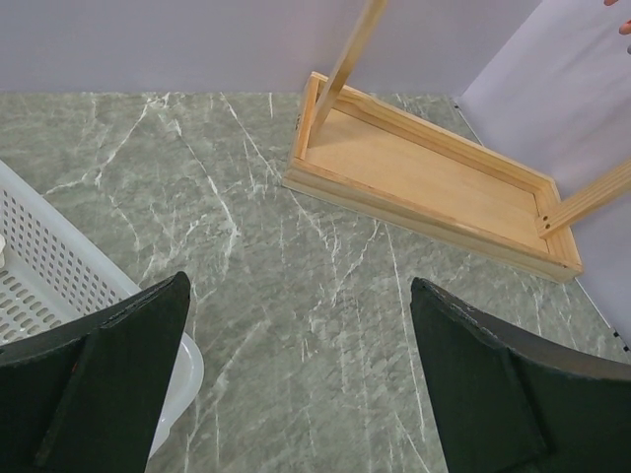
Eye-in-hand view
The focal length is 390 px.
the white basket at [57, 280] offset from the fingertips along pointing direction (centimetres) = 12.3
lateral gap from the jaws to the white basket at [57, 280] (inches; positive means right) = -9.7
